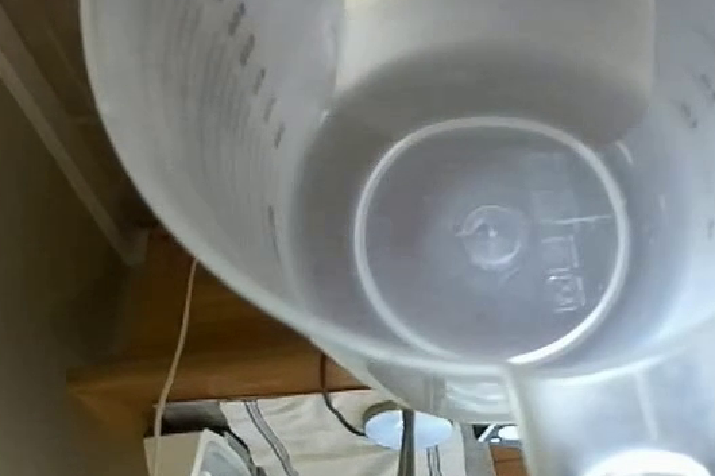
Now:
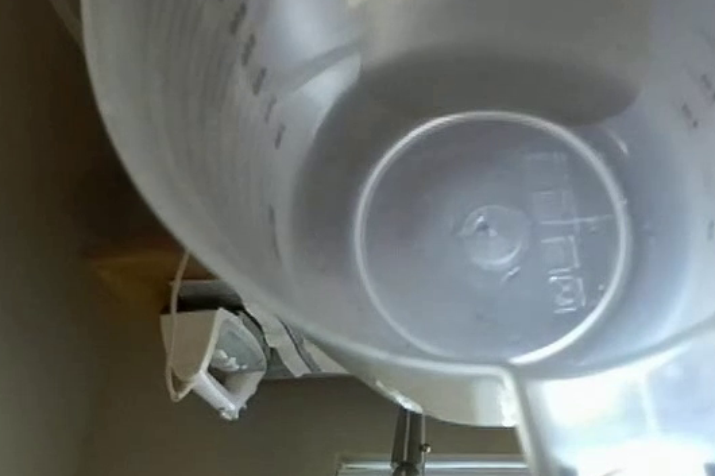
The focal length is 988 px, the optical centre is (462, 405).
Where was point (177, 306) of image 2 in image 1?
[161, 429]
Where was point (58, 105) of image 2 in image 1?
[42, 232]
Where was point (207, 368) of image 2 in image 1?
out of view
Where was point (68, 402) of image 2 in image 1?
out of view
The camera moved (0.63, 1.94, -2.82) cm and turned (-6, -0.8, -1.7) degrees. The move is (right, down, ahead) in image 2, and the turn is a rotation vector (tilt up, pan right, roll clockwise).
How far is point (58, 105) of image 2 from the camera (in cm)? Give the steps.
Same point in image 1: (42, 232)
Lens distortion: small
With the camera's turn undone = (42, 232) rotated by (6, 0.8, 1.7) degrees = (55, 112)
Parallax in y = 112 − 105 = 7 px, too small to triangulate
Depth ≈ 158.4 cm
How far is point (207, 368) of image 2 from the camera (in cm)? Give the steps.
Same point in image 1: out of view, so can't triangulate
Depth ≈ 145.5 cm
